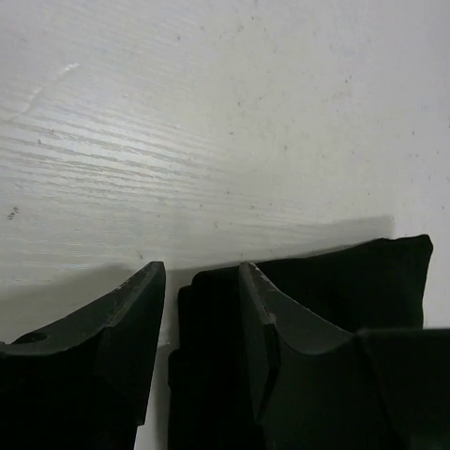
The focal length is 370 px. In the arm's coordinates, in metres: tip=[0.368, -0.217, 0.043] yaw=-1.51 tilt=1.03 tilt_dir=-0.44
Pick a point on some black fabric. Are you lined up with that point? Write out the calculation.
Black fabric: pixel (367, 285)
Where the gripper would land if lowered vertically: (163, 264)
Error right in the picture ≈ 0.138 m
Error up in the picture ≈ -0.022 m
Picture right, in the arm's axes = (cos(yaw), sin(yaw)) = (cos(-1.51), sin(-1.51)) = (0.061, -0.998)
Picture up, in the arm's axes = (-sin(yaw), cos(yaw)) = (0.998, 0.061)
Move = error right × picture right + error up × picture up = 0.138 × (0.061, -0.998) + (-0.022) × (0.998, 0.061) = (-0.014, -0.139) m
New position = tip + move = (0.368, -0.217) + (-0.014, -0.139) = (0.354, -0.356) m
Distance to move = √((-0.014)² + (-0.139)²) = 0.140 m
Lined up (within 0.02 m)? 0.140 ≥ 0.02, so no
